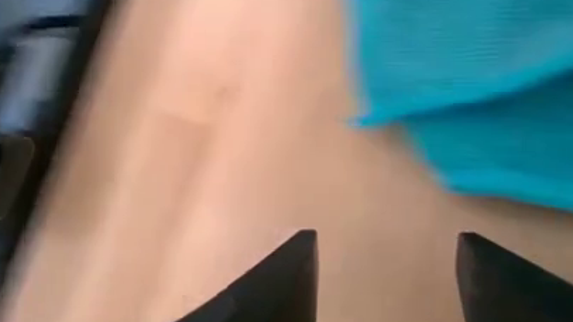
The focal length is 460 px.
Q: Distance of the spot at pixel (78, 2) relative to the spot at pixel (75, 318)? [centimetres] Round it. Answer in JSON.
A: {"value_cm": 16}
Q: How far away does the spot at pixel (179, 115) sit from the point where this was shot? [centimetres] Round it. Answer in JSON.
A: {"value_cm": 20}
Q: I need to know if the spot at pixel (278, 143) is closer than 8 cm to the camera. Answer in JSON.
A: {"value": false}
